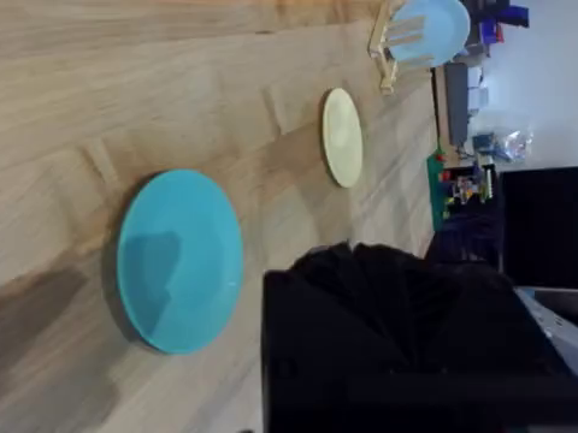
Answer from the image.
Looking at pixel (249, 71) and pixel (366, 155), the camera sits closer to pixel (249, 71).
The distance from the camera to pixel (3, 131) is 7.2 in.
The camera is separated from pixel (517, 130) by 91.2 in.
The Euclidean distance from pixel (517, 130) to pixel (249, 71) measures 90.6 in.
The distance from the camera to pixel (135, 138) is 9.9 in.
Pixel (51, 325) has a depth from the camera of 7.8 in.
